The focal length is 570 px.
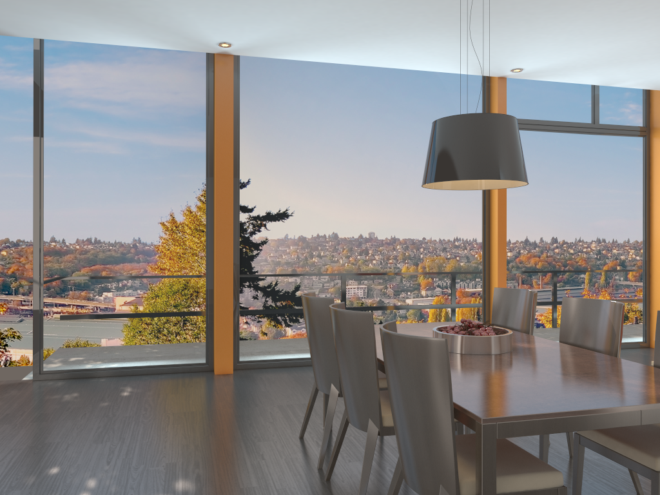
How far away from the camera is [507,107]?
21.8ft

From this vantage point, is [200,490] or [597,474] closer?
[200,490]

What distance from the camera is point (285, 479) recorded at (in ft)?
10.2

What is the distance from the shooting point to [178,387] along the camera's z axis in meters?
5.08

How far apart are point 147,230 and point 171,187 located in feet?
1.58

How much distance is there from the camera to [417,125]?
6.35 m

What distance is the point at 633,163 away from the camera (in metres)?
7.07

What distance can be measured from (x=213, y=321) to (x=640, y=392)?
14.0 feet

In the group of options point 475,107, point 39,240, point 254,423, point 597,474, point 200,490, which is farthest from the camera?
point 475,107

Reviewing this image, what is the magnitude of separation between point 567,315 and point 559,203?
3789mm

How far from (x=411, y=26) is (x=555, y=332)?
13.2ft

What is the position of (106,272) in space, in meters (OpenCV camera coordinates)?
(-2.16, 0.29, 5.52)

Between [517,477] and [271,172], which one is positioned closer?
[517,477]

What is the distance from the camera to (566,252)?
6827 mm

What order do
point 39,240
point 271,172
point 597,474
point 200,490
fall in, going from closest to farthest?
point 200,490, point 597,474, point 39,240, point 271,172

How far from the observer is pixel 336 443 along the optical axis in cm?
307

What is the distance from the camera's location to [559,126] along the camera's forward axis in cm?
677

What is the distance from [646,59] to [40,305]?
21.1ft

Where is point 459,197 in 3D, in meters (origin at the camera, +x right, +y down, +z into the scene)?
(1.47, -0.51, 6.48)

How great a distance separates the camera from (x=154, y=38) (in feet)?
17.1

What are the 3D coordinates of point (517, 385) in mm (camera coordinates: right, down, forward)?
(756, 576, 2299)

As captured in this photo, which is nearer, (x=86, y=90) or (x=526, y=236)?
(x=86, y=90)

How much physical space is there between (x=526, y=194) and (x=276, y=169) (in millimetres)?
2962
